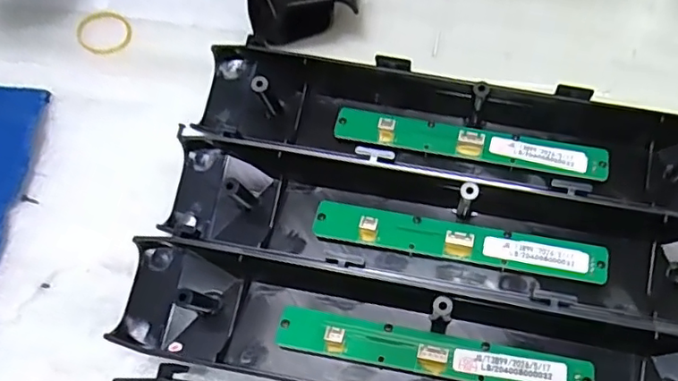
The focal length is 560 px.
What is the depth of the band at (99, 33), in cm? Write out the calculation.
Opposite edges: (75, 32), (132, 32)
Physical span ≈ 3.2 cm
Span in pixels = 132 - 75 = 57 px
Depth = focal length × physical span / span in pixels = 560 × 3.2 / 57 = 31.4 cm
